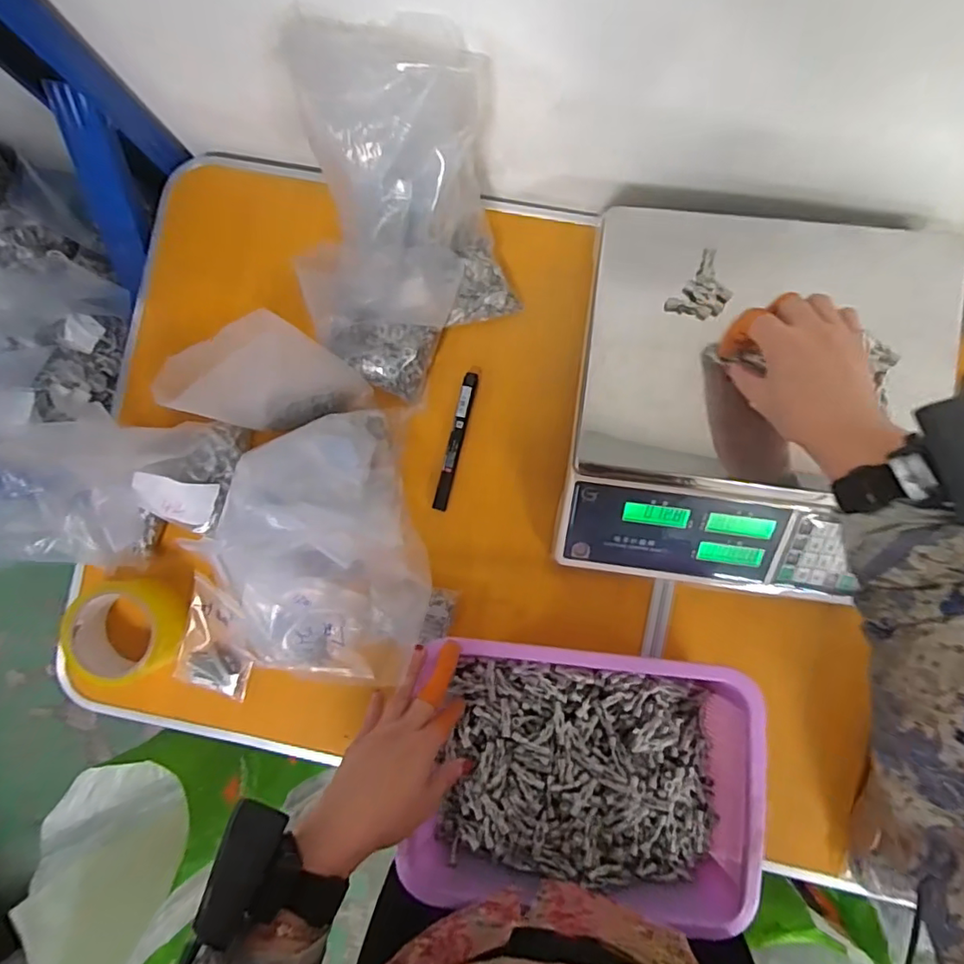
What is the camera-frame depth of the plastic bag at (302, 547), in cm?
53.2
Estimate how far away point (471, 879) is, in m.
0.484
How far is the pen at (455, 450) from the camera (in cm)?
57.7
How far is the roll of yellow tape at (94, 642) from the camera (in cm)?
56.3
